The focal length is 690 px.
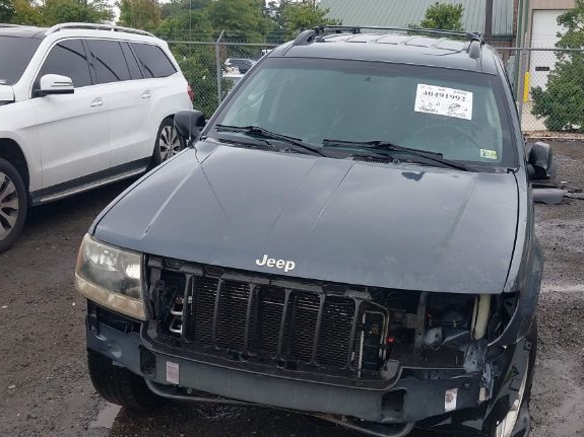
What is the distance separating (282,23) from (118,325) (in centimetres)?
4116

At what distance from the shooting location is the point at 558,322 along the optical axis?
188 inches

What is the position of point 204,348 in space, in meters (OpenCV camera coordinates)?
(-0.35, 0.52, 2.77)

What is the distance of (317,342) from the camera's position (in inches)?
103

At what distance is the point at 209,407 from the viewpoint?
3.64 m

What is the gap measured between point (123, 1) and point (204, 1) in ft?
18.1

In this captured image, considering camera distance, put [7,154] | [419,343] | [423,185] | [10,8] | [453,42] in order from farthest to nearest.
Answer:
1. [10,8]
2. [7,154]
3. [453,42]
4. [423,185]
5. [419,343]

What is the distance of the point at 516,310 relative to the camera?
103 inches

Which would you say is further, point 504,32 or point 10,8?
point 504,32

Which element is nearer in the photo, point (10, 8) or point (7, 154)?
point (7, 154)

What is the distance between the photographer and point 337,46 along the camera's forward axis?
14.9ft

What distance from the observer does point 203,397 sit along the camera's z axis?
293 centimetres

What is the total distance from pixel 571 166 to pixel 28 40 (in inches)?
325

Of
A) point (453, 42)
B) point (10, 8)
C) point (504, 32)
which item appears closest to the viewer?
point (453, 42)

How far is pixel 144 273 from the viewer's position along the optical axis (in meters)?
2.82

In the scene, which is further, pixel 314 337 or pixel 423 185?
pixel 423 185

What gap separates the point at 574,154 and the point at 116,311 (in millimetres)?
11135

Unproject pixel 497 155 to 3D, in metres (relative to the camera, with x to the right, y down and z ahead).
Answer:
(1.10, -0.34, 3.68)

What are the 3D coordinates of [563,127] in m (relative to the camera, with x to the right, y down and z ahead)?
(5.91, -1.99, 14.85)

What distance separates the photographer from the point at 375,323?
2634 mm

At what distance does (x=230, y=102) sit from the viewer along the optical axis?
4.31 m

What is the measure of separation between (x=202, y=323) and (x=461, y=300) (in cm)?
102

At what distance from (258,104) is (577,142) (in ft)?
37.2
